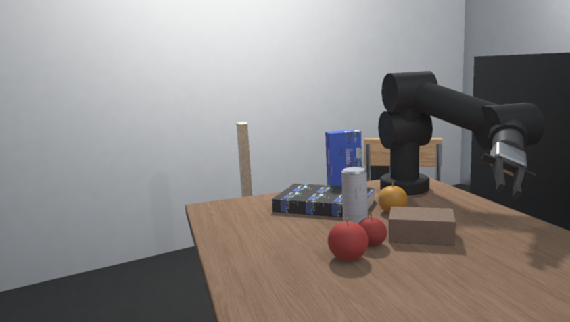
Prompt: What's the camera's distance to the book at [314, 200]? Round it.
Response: 114 centimeters

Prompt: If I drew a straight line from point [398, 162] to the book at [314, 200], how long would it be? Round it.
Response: 28 centimeters

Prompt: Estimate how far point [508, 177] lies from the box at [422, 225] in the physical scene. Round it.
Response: 60 centimeters

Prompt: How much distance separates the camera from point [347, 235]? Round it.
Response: 84 centimeters

